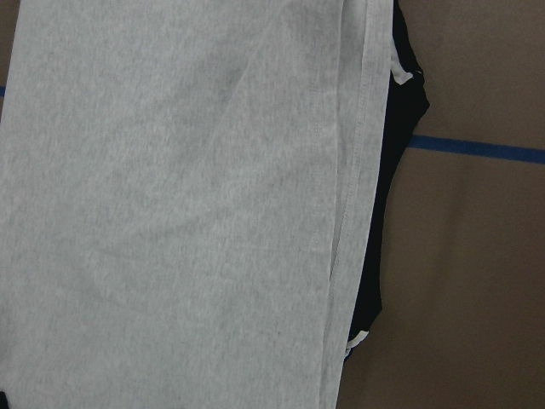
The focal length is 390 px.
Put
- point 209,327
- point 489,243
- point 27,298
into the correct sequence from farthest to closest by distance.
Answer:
point 27,298 > point 209,327 > point 489,243

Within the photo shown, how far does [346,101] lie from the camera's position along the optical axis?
304 mm

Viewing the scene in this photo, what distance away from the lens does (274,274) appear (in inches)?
12.41

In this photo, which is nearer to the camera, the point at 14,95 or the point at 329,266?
the point at 329,266

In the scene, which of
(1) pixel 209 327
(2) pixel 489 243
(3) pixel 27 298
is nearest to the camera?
(2) pixel 489 243

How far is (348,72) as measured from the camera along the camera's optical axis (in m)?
0.30

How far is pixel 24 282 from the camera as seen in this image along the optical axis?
36.2 centimetres

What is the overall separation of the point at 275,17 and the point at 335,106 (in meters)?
0.09

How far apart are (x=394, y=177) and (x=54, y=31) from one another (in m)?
0.33

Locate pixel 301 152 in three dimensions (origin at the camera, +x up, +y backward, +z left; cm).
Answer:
(4.1, -31.3, -2.3)

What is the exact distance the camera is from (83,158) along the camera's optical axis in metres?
0.35

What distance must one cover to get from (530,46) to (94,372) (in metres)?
0.44

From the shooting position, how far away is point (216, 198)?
1.077 ft

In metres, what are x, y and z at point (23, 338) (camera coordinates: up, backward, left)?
(-0.125, -0.361, 0.230)

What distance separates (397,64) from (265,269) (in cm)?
18.7

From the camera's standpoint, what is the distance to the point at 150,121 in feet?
1.12

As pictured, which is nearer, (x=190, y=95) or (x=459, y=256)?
(x=459, y=256)

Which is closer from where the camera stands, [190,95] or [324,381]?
[324,381]

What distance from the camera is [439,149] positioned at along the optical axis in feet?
0.96

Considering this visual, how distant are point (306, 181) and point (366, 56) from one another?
104 mm

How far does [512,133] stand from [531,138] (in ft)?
0.04

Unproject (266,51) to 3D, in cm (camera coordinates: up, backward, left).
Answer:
(12.4, -32.1, 0.6)

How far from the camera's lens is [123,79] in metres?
0.35
